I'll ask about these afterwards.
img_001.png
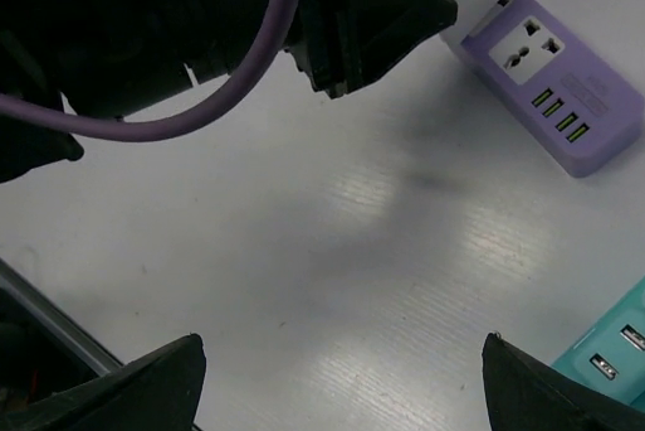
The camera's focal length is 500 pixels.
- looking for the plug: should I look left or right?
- Right.
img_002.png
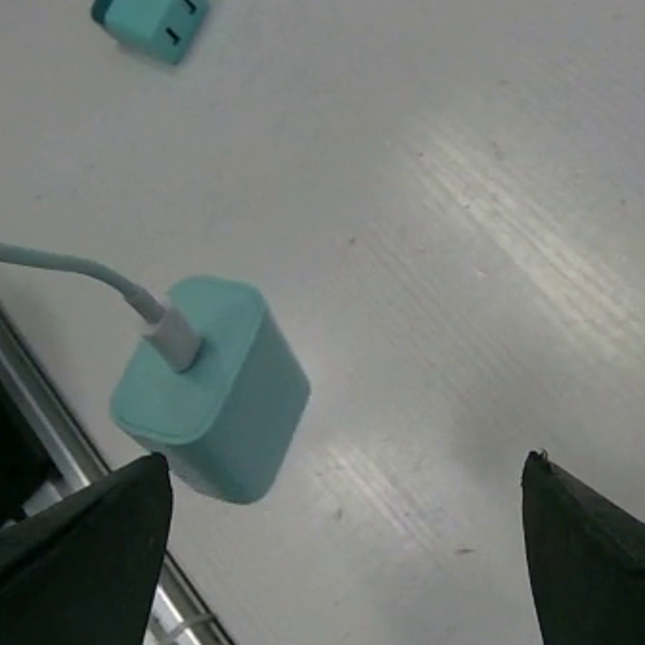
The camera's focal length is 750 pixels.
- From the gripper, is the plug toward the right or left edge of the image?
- Left.
